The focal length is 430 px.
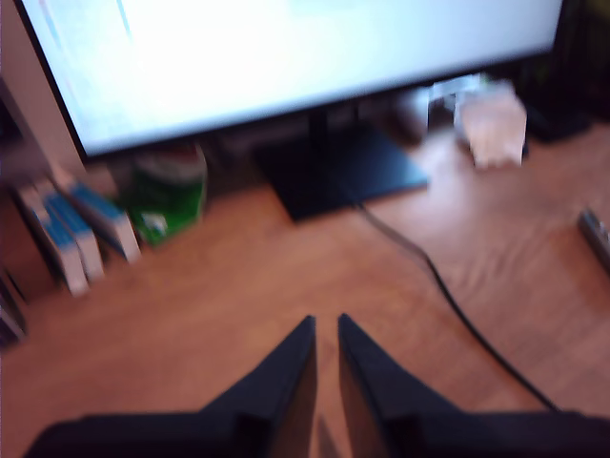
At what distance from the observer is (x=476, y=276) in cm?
42.2

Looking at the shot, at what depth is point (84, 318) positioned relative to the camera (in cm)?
40.2

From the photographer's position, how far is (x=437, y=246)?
1.495 ft

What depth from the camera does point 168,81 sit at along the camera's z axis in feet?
1.295

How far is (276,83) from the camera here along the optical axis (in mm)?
433

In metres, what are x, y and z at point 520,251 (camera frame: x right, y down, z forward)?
(0.210, 0.014, 0.444)

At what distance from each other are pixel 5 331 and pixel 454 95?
0.617m

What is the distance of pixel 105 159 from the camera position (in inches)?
16.14

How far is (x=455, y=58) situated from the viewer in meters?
0.497

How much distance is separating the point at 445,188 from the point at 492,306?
187 mm

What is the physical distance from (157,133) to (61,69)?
0.090 m

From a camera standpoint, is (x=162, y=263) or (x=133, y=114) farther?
(x=162, y=263)

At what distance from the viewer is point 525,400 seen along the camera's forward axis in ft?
1.075

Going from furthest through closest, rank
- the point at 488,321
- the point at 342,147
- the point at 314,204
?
the point at 342,147
the point at 314,204
the point at 488,321

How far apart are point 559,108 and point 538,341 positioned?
0.409 m

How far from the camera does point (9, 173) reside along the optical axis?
49.5 centimetres

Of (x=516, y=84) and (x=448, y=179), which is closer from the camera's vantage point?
(x=448, y=179)

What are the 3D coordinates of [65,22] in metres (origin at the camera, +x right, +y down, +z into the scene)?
(-0.200, -0.172, 0.344)

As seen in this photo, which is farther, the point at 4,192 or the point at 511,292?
the point at 4,192

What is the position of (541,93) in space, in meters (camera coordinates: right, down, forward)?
(0.344, -0.221, 0.662)

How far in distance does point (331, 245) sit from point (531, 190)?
0.849ft

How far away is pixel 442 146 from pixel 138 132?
1.305 ft

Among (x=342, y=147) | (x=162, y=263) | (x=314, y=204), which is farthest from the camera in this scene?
(x=342, y=147)
